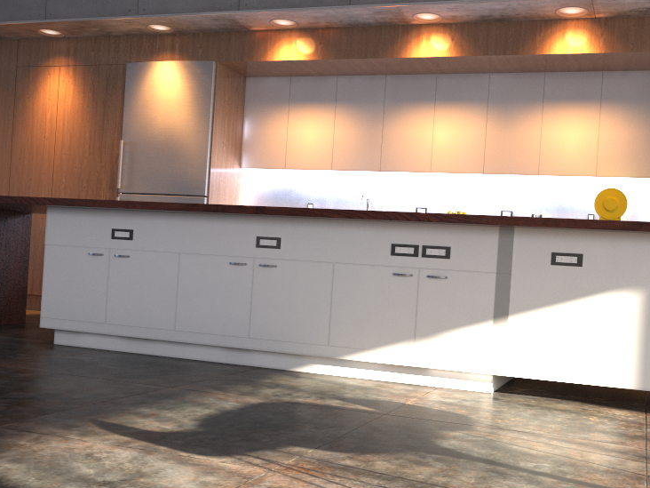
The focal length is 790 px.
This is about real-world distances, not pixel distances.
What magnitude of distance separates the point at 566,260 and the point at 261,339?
6.04 ft

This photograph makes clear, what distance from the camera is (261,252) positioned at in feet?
15.6

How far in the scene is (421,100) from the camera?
718 centimetres

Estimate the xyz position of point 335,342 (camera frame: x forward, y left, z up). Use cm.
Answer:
(454, -6, -57)

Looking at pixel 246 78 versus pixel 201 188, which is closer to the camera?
pixel 201 188

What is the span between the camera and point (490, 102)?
694 centimetres

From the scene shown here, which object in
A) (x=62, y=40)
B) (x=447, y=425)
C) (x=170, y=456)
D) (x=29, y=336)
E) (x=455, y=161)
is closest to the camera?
(x=170, y=456)

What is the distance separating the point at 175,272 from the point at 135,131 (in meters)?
3.05

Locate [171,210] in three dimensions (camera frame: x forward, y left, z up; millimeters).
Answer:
(4866, 924, 202)

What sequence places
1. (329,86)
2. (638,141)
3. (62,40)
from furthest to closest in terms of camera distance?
1. (62,40)
2. (329,86)
3. (638,141)

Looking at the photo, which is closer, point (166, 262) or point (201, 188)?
point (166, 262)

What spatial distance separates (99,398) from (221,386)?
687 mm

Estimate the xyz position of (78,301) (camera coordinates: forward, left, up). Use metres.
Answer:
(5.25, 1.60, -0.38)

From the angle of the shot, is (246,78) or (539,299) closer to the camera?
(539,299)

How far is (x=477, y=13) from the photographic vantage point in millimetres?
6255

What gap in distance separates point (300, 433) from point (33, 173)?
6048 millimetres

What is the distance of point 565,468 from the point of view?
2.62m

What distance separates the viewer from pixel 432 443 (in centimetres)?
292

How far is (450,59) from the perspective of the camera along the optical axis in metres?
6.62

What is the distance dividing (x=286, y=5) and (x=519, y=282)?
3.54 meters

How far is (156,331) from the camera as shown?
197 inches

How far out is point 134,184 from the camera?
7.61 m

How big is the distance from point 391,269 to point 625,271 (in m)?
1.27
